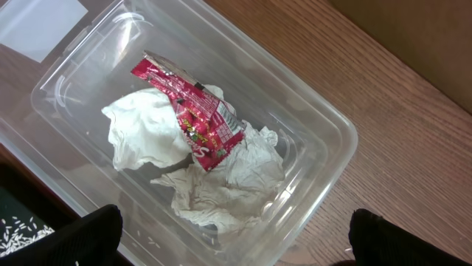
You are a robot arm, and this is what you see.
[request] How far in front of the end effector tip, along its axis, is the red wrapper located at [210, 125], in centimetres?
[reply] around 15.5 cm
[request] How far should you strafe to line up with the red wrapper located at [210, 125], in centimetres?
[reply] 2.6 cm left
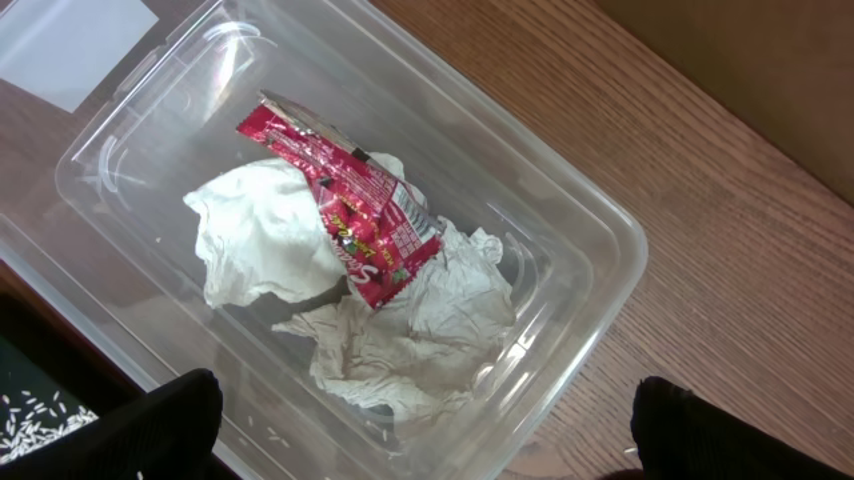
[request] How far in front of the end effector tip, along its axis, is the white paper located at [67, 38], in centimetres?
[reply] around 19.5 cm
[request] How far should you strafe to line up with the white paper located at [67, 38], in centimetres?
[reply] 20.2 cm left
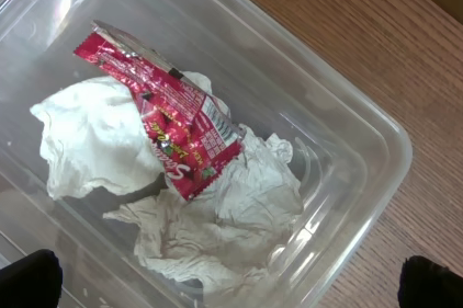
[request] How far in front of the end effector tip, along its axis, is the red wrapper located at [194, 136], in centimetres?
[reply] around 15.4 cm
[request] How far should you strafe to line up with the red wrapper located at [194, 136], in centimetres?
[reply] 2.5 cm left
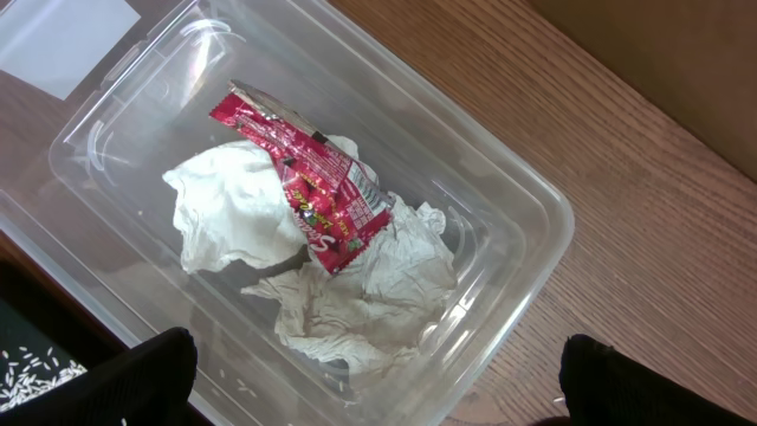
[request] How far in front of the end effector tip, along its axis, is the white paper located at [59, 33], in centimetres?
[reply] around 19.5 cm
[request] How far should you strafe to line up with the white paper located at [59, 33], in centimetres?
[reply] 20.2 cm left
